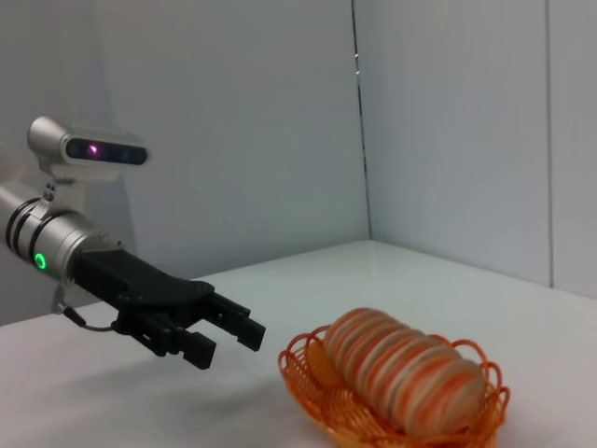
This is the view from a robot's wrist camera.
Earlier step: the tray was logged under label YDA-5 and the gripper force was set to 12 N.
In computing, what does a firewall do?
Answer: A firewall monitors network traffic and blocks or allows it according to set rules.
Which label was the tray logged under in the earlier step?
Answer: The tray was logged under label YDA-5.
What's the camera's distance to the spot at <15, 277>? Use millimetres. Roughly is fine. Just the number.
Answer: 1257
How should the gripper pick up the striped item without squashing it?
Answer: Grip gently across its narrower width
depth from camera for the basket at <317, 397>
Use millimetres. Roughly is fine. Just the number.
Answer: 426
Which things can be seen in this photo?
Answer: A robot arm with a black gripper and a mounted camera, an orange basket, and a striped bread-like loaf are on or above a white table.
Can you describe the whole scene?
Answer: A silver robot arm with a black two-fingered gripper reaches in from the left above a white surface. To the right, an orange woven basket holds a striped, bread-like loaf. Plain pale panels stand behind the table.
